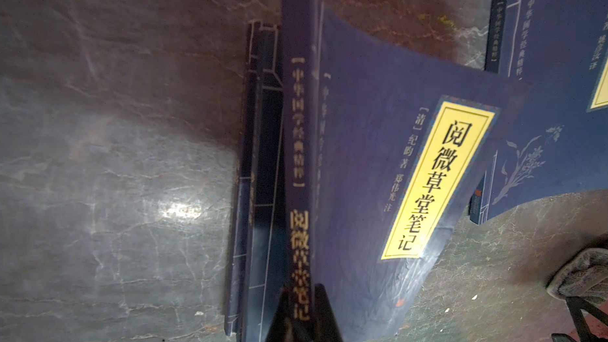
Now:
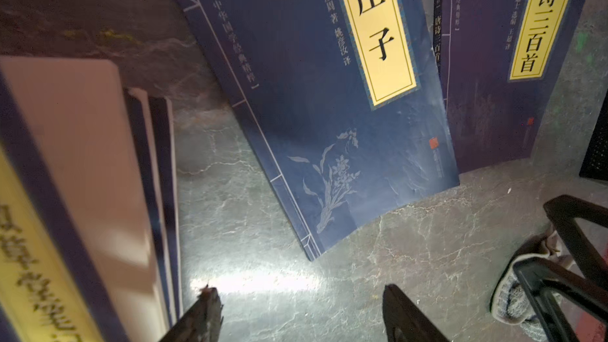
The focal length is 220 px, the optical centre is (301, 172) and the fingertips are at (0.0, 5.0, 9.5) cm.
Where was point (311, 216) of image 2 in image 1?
[495, 191]
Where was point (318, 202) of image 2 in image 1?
[504, 180]
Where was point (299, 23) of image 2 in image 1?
[577, 26]
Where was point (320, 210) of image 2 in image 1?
[502, 187]
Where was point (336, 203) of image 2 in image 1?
[515, 183]
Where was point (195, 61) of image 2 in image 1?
[479, 49]
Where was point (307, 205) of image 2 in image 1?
[497, 182]
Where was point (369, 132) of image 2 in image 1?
[572, 130]
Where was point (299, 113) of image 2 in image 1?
[532, 106]
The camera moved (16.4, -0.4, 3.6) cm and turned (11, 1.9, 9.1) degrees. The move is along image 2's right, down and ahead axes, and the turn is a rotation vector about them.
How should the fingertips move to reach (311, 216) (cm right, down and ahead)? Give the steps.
Match in image 1: (495, 191)
Lens distortion: small
Without the rotation = (495, 191) rotated by (-11, -1.9, -9.1) degrees = (490, 203)
Disparity in x = 490 - 311 = 179 px
Pixels from centre = 490 - 301 = 189 px
Depth = (focal length · move right - pixels from centre · move ahead) / disparity = (220 · 16.4 - 189 · 3.6) / 179 = (3608 - 680.4) / 179 = 2927.6 / 179 = 16.4 cm
Right of the camera ≈ 0.7 cm
Down from the camera ≈ 3.1 cm
From the fingertips = (right, down, depth) - fingertips = (0.7, 3.1, 16.4) - (0.0, 5.0, 9.5) = (0.7, -1.9, 6.9) cm
If I closed now, would that point be between the fingertips? no
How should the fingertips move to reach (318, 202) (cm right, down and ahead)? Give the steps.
Match in image 1: (504, 180)
Lens distortion: small
Without the rotation = (504, 180) rotated by (-11, -1.9, -9.1) degrees = (495, 191)
Disparity in x = 495 - 318 = 177 px
Pixels from centre = 495 - 301 = 194 px
Depth = (focal length · move right - pixels from centre · move ahead) / disparity = (220 · 16.4 - 194 · 3.6) / 177 = (3608 - 698.4) / 177 = 2909.6 / 177 = 16.4 cm
Right of the camera ≈ 1.2 cm
Down from the camera ≈ 2.1 cm
From the fingertips = (right, down, depth) - fingertips = (1.2, 2.1, 16.4) - (0.0, 5.0, 9.5) = (1.2, -2.9, 6.9) cm
If I closed now, would that point be between the fingertips? no
